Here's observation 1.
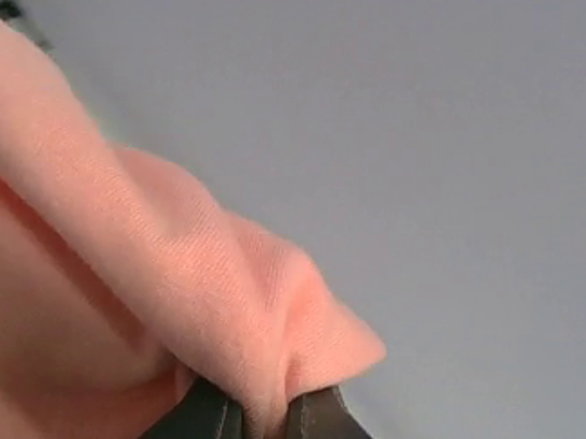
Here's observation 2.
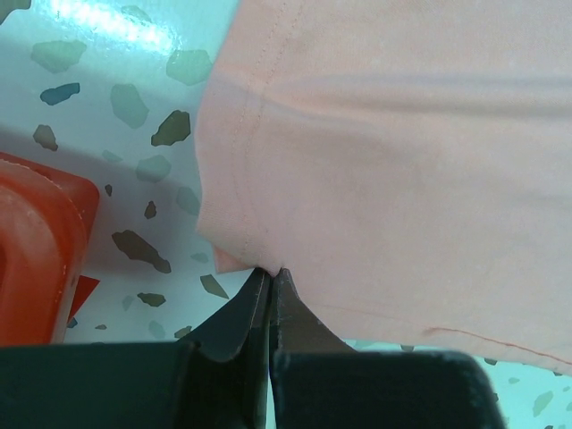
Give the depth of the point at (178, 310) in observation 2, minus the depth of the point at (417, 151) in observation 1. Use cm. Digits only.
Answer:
-39.7
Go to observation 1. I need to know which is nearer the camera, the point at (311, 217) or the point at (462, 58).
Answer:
point at (462, 58)
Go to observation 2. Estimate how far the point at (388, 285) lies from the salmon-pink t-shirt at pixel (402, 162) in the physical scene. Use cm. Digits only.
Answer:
6.9
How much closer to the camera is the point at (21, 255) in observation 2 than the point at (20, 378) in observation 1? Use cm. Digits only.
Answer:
5.1
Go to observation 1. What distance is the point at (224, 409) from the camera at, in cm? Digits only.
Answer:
10.2
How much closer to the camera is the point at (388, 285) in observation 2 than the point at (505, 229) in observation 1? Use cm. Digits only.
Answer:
39.4
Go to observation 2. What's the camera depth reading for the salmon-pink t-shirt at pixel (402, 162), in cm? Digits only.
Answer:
17.3
